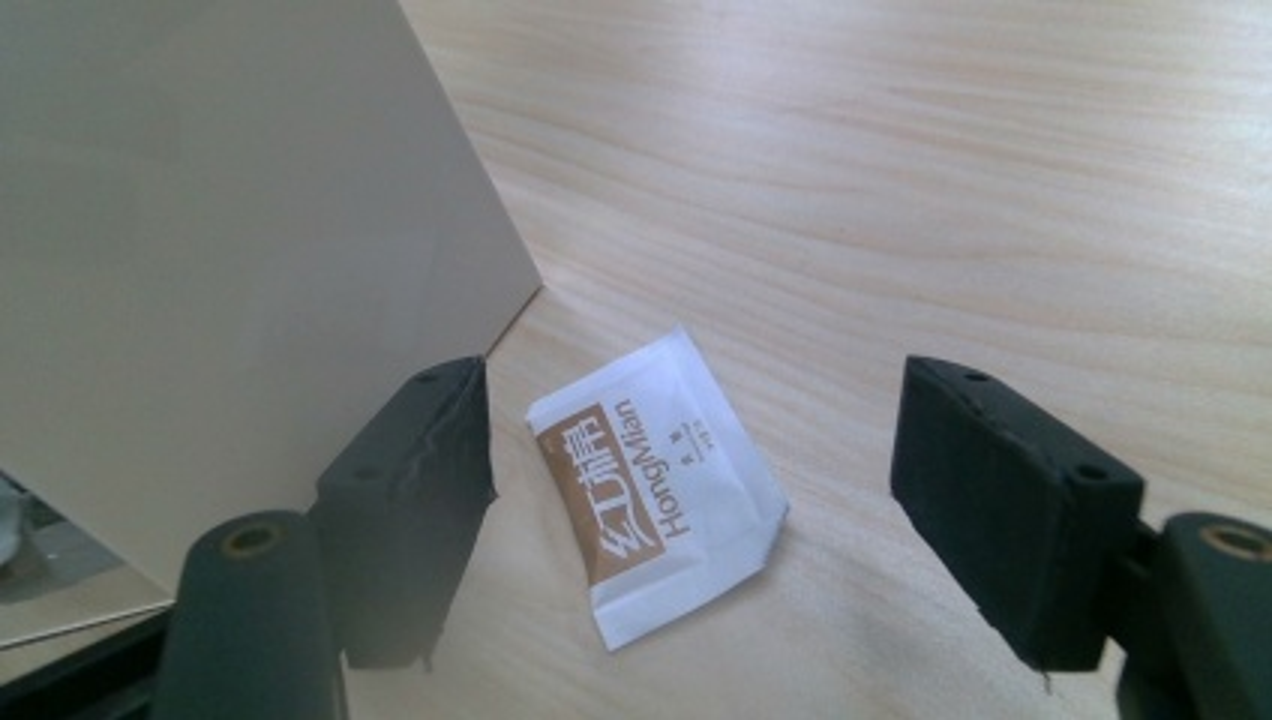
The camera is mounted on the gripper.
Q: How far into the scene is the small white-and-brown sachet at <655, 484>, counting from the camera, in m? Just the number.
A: 0.161
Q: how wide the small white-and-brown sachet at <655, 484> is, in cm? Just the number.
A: 4.6
